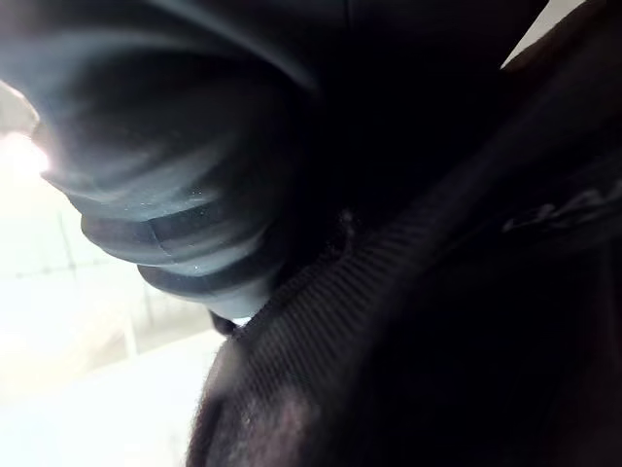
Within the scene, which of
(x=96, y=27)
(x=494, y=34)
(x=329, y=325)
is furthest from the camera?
(x=329, y=325)

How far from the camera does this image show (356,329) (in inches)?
3.14

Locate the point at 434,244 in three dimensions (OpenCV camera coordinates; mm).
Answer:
(39, 0, 87)

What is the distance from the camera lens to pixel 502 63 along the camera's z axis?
62 millimetres

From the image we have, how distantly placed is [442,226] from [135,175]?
75mm

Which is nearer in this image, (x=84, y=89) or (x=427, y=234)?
(x=84, y=89)

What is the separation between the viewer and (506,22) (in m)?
0.059

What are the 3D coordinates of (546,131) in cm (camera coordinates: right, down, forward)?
(5.1, -2.4, 6.1)

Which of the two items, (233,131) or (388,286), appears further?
(388,286)

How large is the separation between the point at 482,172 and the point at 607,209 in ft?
0.195

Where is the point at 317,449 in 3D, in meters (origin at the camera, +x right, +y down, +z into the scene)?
(0.003, 0.048, 0.070)

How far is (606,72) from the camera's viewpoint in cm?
9.2

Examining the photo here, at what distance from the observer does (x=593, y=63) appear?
0.093 meters

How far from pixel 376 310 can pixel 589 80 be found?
0.103 m

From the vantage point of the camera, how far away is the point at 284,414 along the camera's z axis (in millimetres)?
77

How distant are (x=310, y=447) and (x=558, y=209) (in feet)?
0.332

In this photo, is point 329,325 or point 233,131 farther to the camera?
point 329,325

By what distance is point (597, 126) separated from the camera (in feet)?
0.289

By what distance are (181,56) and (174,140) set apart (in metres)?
0.013

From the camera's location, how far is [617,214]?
87mm

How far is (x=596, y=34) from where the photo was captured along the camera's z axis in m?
0.095

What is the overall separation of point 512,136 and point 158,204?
0.074 metres

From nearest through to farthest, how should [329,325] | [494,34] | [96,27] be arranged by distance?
[96,27], [494,34], [329,325]
